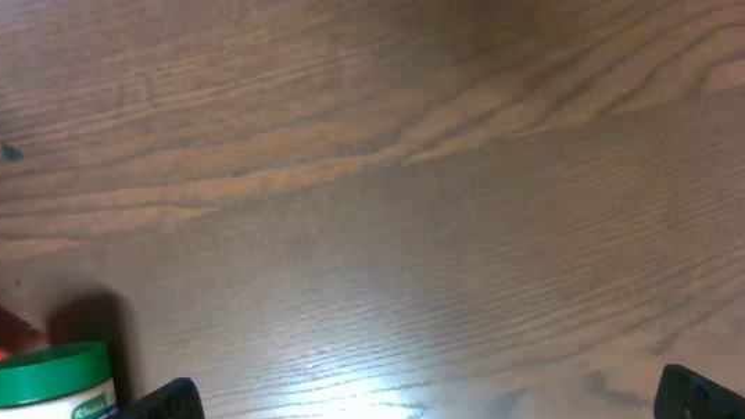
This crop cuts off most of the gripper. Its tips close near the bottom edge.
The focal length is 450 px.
Question: How far left or right of the fingertips is the green-lidded jar in mm?
Answer: Left 229 mm

Question: How far is the green-lidded jar beyond where the jaws currently end, along the gripper axis in mm?
Answer: About 141 mm

